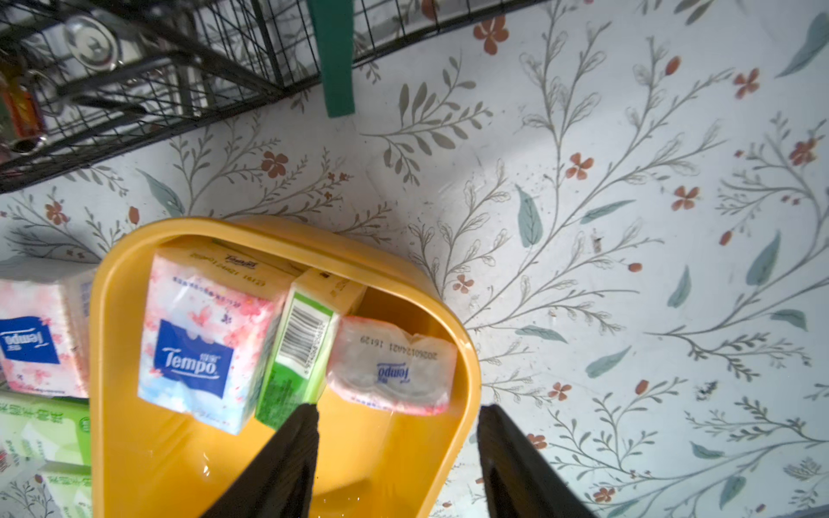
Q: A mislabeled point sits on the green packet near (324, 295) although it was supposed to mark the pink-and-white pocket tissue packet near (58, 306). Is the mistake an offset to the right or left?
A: Right.
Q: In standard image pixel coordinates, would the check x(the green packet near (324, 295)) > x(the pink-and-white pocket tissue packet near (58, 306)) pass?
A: Yes.
